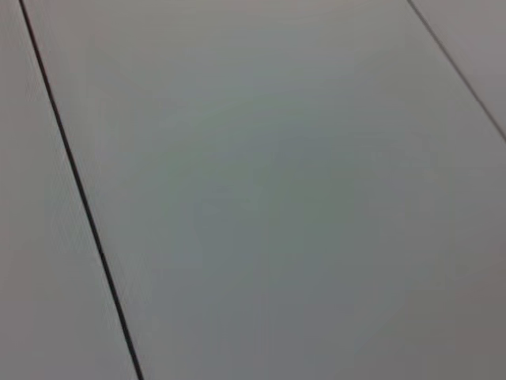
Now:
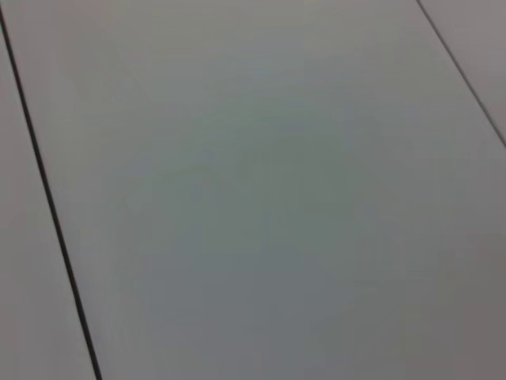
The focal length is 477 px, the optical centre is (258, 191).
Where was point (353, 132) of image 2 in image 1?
[369, 151]
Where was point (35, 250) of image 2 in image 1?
[82, 274]
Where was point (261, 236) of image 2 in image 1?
[287, 253]
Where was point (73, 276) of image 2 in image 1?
[118, 297]
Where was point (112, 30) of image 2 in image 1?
[141, 68]
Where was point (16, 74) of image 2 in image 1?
[57, 113]
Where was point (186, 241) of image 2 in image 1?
[218, 260]
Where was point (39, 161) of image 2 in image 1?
[81, 192]
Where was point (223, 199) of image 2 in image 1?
[250, 220]
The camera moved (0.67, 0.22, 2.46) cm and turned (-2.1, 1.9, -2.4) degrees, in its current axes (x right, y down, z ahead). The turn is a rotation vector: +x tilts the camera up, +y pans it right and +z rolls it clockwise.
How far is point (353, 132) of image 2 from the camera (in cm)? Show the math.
In image 1: (369, 151)
Lens distortion: small
With the camera's turn undone = (369, 151) rotated by (2.1, -1.9, 2.4) degrees = (355, 138)
Disparity in y = 138 - 132 = 6 px, too small to triangulate
Depth: about 40.9 cm
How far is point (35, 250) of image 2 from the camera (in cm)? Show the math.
In image 1: (82, 274)
Lens distortion: small
With the camera's turn undone = (82, 274) rotated by (2.1, -1.9, 2.4) degrees = (62, 249)
Disparity in x = 62 - 35 = 27 px
Pixels from centre = 62 - 258 = -196 px
Depth = (focal length * move right - pixels from centre * move ahead) / disparity = (477 * 0.67 - (-196) * 2.46) / 27 = (319.59 - (-482.16)) / 27 = 801.75 / 27 = 29.7 cm
